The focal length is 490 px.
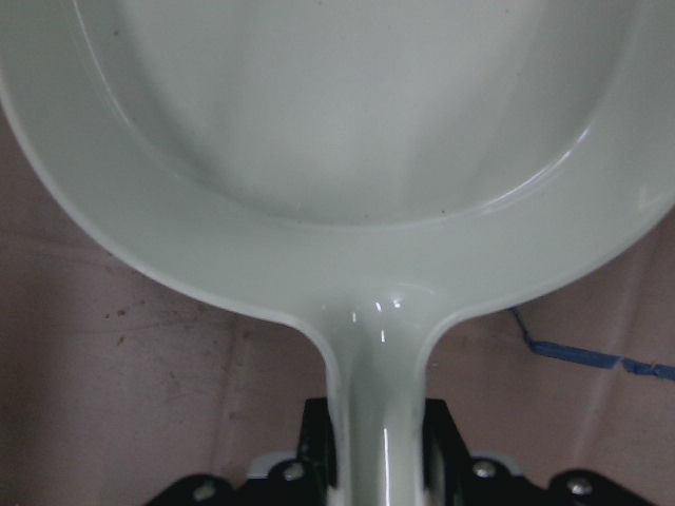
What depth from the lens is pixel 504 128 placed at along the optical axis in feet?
0.617

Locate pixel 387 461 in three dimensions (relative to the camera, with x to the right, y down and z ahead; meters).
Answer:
(0.014, 0.059, 0.139)

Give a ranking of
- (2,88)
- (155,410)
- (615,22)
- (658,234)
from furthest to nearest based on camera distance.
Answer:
(155,410) > (658,234) > (615,22) > (2,88)

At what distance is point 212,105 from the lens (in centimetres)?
18.8

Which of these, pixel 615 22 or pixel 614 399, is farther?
pixel 614 399

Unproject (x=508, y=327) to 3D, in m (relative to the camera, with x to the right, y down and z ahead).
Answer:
(0.112, 0.049, 0.325)

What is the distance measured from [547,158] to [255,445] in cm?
27.0

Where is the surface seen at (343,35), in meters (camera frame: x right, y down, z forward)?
(0.001, -0.081, 0.182)

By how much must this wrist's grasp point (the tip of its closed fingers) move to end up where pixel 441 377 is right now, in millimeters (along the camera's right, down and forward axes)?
(57, 27, 172)

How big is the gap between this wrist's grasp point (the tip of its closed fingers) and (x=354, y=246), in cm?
6.6

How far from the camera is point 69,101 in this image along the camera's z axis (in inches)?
6.32

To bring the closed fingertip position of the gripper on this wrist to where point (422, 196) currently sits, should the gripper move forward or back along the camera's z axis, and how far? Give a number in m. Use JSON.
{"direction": "forward", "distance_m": 0.035}

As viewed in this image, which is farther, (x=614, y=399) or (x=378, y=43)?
(x=614, y=399)

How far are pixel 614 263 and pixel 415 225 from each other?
19.3 cm

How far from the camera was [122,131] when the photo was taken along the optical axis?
0.180 metres

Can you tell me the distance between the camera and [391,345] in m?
0.150

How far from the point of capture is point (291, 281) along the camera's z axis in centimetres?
16.5

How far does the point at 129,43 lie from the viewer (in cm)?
17.8

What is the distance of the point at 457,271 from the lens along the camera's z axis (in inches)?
6.46

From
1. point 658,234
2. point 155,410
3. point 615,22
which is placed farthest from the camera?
point 155,410

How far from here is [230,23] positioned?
180 millimetres

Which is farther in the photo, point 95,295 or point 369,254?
point 95,295

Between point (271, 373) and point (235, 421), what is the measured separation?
4.3 centimetres

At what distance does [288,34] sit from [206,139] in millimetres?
50

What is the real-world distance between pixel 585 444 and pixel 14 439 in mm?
402

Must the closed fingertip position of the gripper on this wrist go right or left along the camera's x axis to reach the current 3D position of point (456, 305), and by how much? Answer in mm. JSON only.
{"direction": "right", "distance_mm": 24}

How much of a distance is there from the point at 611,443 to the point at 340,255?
0.278 m
